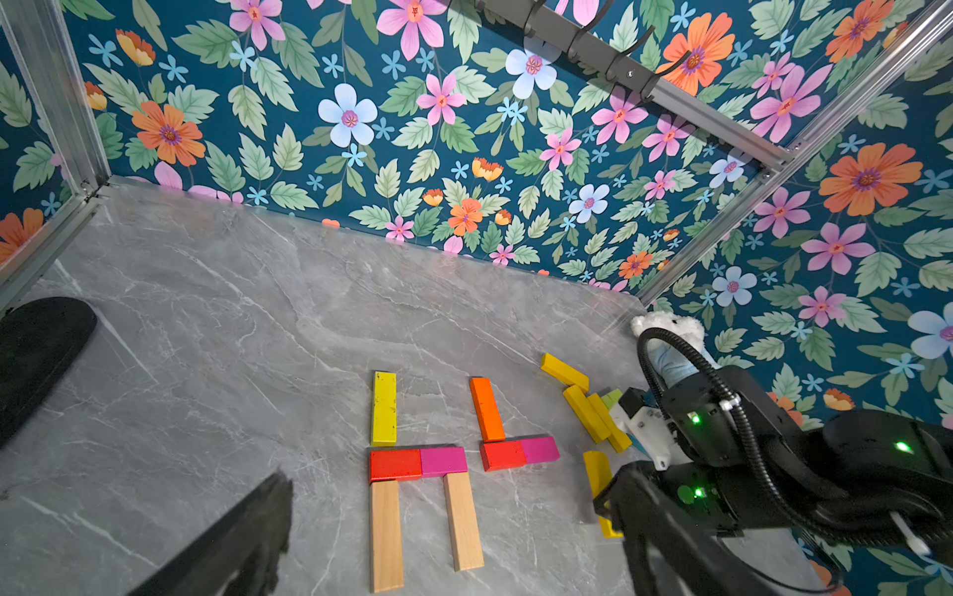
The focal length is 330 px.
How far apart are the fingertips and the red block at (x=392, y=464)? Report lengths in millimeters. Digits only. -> 324
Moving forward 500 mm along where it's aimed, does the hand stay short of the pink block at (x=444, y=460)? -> no
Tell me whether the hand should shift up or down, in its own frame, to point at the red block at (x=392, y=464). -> down
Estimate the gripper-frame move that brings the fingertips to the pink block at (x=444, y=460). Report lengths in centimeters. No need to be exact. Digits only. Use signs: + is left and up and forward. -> (2, -26, 22)
